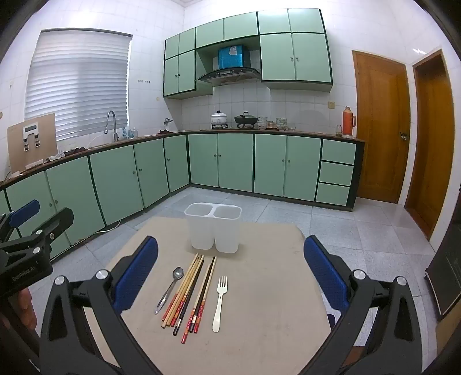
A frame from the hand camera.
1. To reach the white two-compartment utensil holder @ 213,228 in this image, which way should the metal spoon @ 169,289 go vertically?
up
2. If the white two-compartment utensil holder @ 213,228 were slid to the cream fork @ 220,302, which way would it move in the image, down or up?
down
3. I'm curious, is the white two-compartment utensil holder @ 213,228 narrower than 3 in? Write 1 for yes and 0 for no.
0
